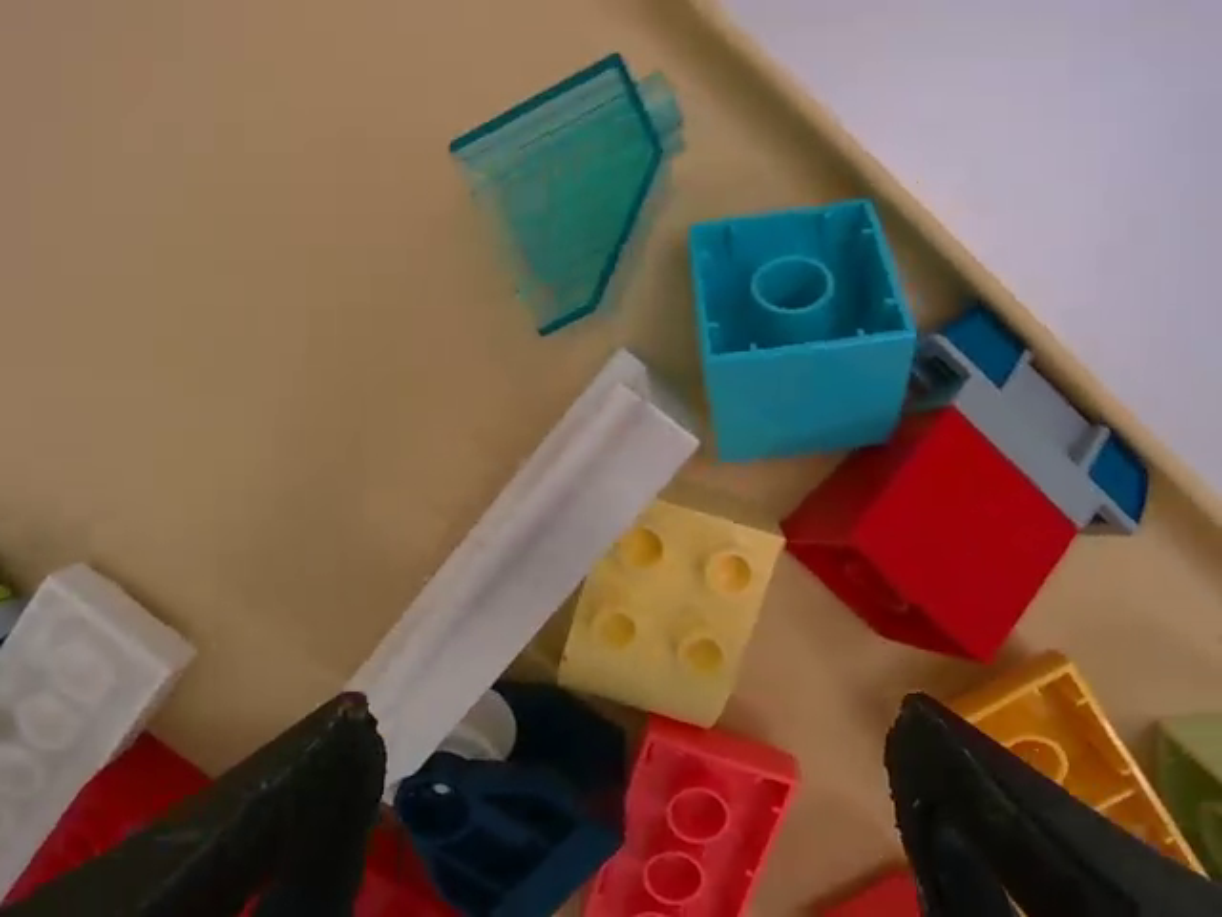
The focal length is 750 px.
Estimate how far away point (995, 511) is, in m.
0.123
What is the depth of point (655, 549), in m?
0.134
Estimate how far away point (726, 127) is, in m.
0.135
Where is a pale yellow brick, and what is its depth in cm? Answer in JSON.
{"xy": [671, 610], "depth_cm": 13.6}
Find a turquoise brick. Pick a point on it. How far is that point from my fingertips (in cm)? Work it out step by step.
Where the fingertips would meet: pixel (631, 736), depth ~ 9.5 cm
Turquoise brick: pixel (799, 325), depth ~ 12.0 cm
Ahead = object depth - fingertip depth = 12.0 - 9.5 = 2.5 cm
Right of the fingertips ~ 2.7 cm
Down from the fingertips ~ -5.7 cm
Distance = sqrt(ahead**2 + right**2 + down**2) = sqrt(2.5**2 + 2.7**2 + (-5.7)**2) = 6.8 cm
